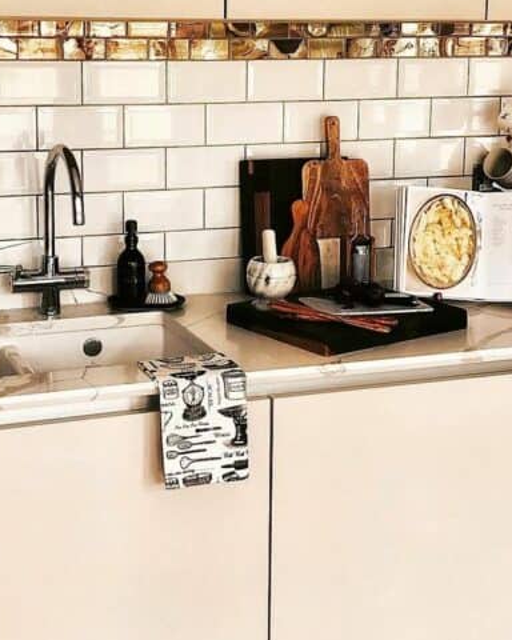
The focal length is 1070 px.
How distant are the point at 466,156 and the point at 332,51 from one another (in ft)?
1.64

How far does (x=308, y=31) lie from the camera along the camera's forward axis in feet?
8.64

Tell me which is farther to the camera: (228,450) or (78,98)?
(78,98)

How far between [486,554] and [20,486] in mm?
1027

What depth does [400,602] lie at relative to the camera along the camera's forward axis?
232 cm

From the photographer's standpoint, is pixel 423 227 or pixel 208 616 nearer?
pixel 208 616

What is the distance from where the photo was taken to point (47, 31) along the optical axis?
2381mm

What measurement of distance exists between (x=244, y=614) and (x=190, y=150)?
1.08 m

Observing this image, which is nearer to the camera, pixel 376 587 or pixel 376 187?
pixel 376 587

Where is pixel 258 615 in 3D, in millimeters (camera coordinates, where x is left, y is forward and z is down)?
(-1, 2199, 582)

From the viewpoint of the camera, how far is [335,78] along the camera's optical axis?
2.69m

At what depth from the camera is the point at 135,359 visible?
2503mm

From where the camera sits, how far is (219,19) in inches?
88.1

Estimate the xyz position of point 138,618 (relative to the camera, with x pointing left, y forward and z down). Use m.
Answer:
(0.23, 2.10, 0.56)

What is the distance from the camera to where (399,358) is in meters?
2.21

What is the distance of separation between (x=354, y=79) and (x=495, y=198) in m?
0.47

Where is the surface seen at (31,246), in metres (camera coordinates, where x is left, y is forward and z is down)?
(0.53, 2.49, -0.17)

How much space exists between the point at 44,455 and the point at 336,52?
4.32 ft

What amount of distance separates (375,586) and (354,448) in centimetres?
31

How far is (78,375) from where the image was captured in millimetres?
2045

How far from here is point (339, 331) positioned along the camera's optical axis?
7.49 ft
